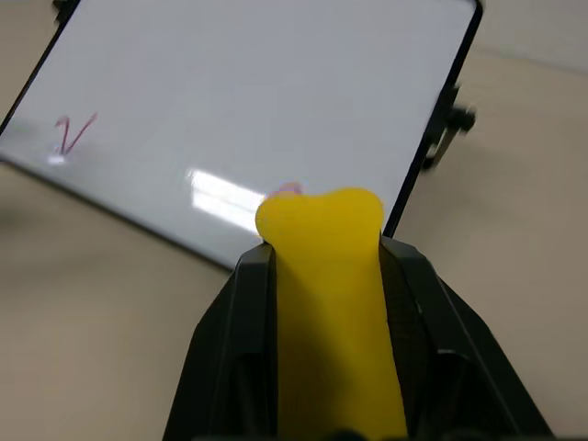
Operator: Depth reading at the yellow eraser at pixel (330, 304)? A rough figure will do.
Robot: About 9 centimeters from the camera.
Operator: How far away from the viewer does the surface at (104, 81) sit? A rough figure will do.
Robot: That's 25 centimeters.
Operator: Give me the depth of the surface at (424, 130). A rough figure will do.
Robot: Around 20 centimeters.
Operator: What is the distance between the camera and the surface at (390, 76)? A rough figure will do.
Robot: Close to 21 centimeters.
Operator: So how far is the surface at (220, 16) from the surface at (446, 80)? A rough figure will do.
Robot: About 15 centimeters apart.
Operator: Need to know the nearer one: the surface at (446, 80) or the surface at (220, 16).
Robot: Closer: the surface at (446, 80)
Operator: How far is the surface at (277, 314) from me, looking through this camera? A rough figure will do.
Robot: I'd say 9 centimeters.
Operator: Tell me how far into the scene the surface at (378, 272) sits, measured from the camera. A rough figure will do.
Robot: Roughly 9 centimeters.
